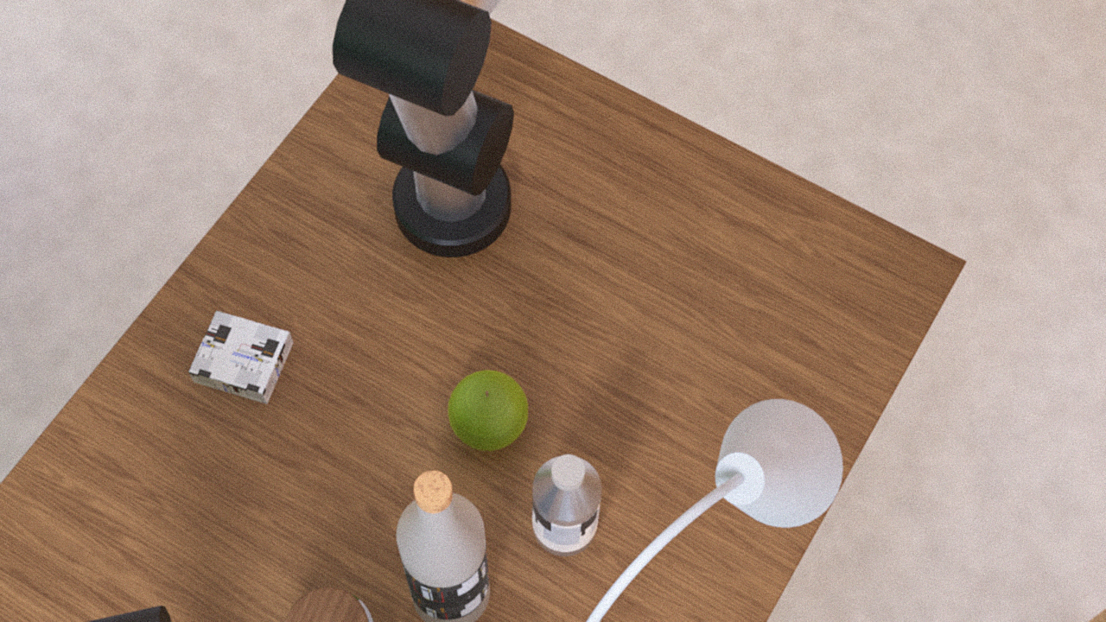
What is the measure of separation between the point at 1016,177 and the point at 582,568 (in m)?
1.510

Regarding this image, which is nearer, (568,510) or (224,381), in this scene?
(568,510)

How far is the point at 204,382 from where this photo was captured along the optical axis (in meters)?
1.534

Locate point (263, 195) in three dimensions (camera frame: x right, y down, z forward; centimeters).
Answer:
(-31.9, -12.7, 164.5)

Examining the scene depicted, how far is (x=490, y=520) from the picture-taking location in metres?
1.484

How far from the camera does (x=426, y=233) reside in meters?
1.587

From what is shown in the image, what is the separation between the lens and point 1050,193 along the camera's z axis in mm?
2636

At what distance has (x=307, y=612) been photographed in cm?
133.7

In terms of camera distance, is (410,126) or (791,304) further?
(791,304)

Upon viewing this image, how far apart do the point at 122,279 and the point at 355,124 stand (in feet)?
3.290

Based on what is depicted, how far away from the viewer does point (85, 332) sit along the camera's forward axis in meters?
2.492

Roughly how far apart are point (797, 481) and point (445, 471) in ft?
1.521

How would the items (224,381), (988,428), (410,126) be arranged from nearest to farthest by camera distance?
(410,126) → (224,381) → (988,428)

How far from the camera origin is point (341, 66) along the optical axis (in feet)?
4.244

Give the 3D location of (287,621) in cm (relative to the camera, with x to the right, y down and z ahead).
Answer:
(-23.8, 27.8, 133.3)

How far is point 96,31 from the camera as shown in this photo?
108.78 inches

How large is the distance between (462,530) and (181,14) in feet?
5.942
